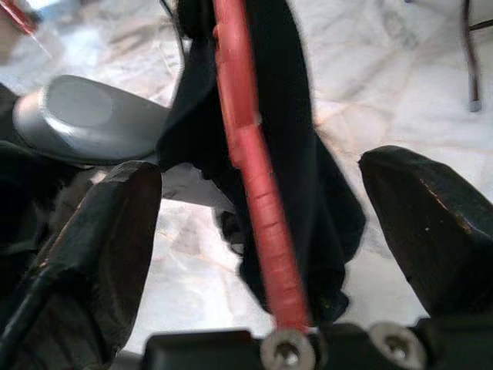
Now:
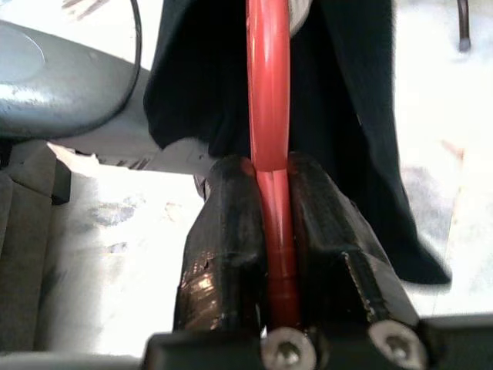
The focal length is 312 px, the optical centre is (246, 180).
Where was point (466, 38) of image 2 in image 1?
[476, 100]
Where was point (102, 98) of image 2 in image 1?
[151, 141]
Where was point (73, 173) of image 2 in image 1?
hidden
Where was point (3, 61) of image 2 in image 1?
[85, 110]
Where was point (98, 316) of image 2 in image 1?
hidden
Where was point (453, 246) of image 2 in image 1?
hidden
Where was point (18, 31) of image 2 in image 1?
[97, 88]
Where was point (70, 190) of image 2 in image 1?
hidden
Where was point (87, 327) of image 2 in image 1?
hidden
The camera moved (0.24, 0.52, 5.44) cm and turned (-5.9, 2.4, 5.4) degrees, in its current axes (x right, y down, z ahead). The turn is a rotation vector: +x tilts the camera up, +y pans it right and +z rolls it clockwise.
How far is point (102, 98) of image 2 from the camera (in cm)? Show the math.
In image 1: (151, 141)
Lens distortion: small
With the camera's turn undone = (151, 141) rotated by (5.9, -2.4, -5.4) degrees = (130, 117)
Parallax in x = 130 − 102 = 28 px
Pixels from centre = 130 − 246 = -116 px
Depth = (focal length × move right − pixels from centre × move ahead) / parallax = (312 × 0.24 − (-116) × 5.44) / 28 = (74.88 − (-631.04)) / 28 = 705.92 / 28 = 25.2 cm
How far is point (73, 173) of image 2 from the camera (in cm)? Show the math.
In image 1: hidden, so can't triangulate
Estimated depth ≈ 106.3 cm
